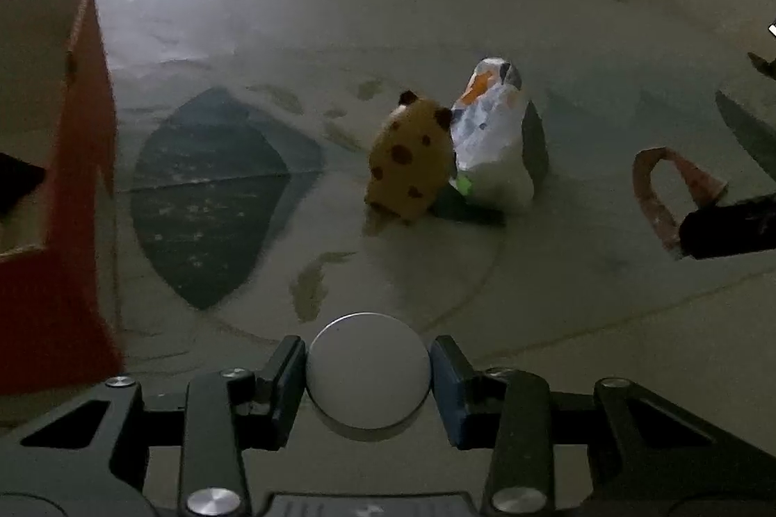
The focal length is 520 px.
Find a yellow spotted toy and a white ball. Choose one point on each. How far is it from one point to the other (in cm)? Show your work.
Yellow spotted toy: pixel (411, 167), depth: about 28.2 cm
White ball: pixel (370, 372), depth: about 13.8 cm
Difference across the image: about 7.5 cm
Depth difference = 28.2 - 13.8 = 14.4 cm
Straight-line distance = sqrt(difference across the image^2 + depth difference^2) = sqrt(7.5^2 + 14.4^2) = 16.2 cm
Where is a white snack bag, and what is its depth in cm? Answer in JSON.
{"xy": [495, 143], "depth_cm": 29.4}
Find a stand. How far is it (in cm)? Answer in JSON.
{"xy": [770, 64], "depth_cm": 65.8}
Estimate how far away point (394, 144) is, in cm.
27.5
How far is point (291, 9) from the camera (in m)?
0.475
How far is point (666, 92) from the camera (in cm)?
50.1
